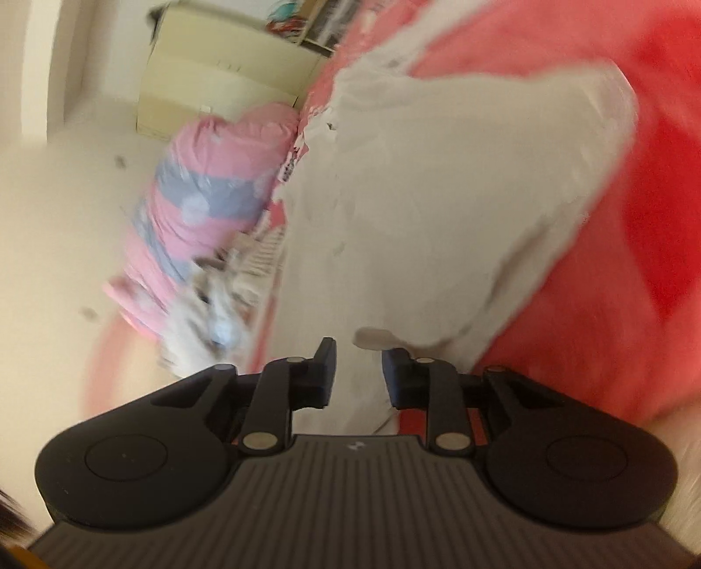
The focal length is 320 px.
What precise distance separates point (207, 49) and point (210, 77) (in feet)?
0.724

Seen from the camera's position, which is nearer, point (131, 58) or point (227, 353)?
point (227, 353)

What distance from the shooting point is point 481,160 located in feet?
0.483

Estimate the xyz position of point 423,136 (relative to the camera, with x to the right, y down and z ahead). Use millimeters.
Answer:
(46, -91, 208)

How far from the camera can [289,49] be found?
1.783m

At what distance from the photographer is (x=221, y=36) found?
165.2 centimetres

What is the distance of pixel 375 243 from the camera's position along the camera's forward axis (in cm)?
22.7

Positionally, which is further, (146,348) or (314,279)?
(146,348)

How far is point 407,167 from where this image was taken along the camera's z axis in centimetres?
21.8

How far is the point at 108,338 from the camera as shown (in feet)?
3.957

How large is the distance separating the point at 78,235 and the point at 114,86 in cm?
173.0

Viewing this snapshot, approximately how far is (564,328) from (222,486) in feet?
0.345

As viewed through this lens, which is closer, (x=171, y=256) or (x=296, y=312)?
(x=296, y=312)

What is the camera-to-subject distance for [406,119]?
23.9 cm

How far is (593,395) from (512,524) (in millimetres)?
66

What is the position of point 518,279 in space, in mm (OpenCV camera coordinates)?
(62, 4, 113)

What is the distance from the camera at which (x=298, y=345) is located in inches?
12.83

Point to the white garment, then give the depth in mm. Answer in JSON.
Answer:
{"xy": [438, 197], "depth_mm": 175}
